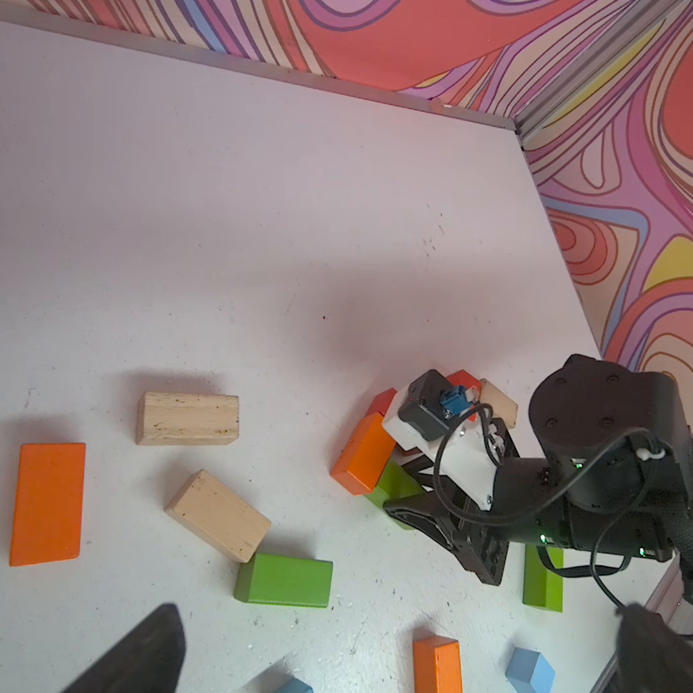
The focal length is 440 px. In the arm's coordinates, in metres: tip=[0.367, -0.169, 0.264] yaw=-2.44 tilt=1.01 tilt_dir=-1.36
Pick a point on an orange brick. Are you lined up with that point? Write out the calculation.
Orange brick: at (52, 465)
Spot straight below the gripper: (165, 586)
Offset right in the image ≈ -0.072 m
Offset up in the image ≈ 0.060 m
Image right, in the arm's axes = (cos(yaw), sin(yaw)) = (cos(-2.44), sin(-2.44)) = (-0.764, -0.645)
Image up, in the arm's axes = (-sin(yaw), cos(yaw)) = (0.645, -0.764)
Move = offset right × image right + offset up × image up = -0.072 × (-0.764, -0.645) + 0.060 × (0.645, -0.764) = (0.094, 0.001) m
Goal = tip + move = (0.367, -0.169) + (0.094, 0.001) = (0.461, -0.168) m
Distance to move = √(0.094² + 0.001²) = 0.094 m
Lined up (within 0.02 m)? 0.094 ≥ 0.02, so no
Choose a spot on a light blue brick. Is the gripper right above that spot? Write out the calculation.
Light blue brick: at (531, 675)
Spot straight below the gripper: (165, 586)
Offset right in the image ≈ 0.323 m
Offset up in the image ≈ -0.081 m
Image right, in the arm's axes = (cos(yaw), sin(yaw)) = (cos(-2.44), sin(-2.44)) = (-0.764, -0.645)
Image up, in the arm's axes = (-sin(yaw), cos(yaw)) = (0.645, -0.764)
Move = offset right × image right + offset up × image up = 0.323 × (-0.764, -0.645) + (-0.081) × (0.645, -0.764) = (-0.299, -0.146) m
Goal = tip + move = (0.367, -0.169) + (-0.299, -0.146) = (0.068, -0.315) m
Distance to move = √((-0.299)² + (-0.146)²) = 0.333 m
Lined up (within 0.02 m)? 0.333 ≥ 0.02, so no
